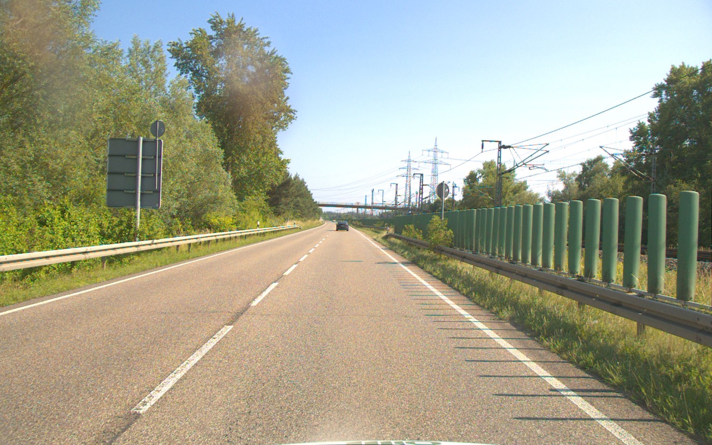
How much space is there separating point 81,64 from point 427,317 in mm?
14400

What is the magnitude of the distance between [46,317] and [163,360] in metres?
3.83

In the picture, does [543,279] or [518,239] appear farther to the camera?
[518,239]

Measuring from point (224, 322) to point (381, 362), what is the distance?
3259mm

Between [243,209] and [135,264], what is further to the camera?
[243,209]

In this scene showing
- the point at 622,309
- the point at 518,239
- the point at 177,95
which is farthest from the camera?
the point at 177,95

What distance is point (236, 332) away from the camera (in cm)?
818

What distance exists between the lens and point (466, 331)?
337 inches

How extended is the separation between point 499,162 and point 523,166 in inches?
91.1

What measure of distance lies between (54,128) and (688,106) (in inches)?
3134

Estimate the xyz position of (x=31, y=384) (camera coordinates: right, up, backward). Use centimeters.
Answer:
(-304, -145, -550)

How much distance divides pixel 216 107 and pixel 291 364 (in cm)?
6062

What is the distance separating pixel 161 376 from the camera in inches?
228

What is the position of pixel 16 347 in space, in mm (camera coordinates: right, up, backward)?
(-4123, -1464, -7149)

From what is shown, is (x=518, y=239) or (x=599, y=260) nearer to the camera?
(x=599, y=260)

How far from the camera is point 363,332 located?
826 cm

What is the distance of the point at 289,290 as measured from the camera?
1317 centimetres

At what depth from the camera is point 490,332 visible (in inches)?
334

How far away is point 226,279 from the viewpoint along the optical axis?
15484mm

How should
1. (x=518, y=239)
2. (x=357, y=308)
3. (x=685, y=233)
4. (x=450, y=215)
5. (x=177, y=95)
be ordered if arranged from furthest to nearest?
(x=177, y=95), (x=450, y=215), (x=518, y=239), (x=357, y=308), (x=685, y=233)

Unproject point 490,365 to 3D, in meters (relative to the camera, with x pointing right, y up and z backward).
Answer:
(1.38, -1.50, -6.42)

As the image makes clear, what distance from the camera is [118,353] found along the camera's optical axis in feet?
22.0

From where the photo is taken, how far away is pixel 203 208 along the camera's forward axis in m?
51.0
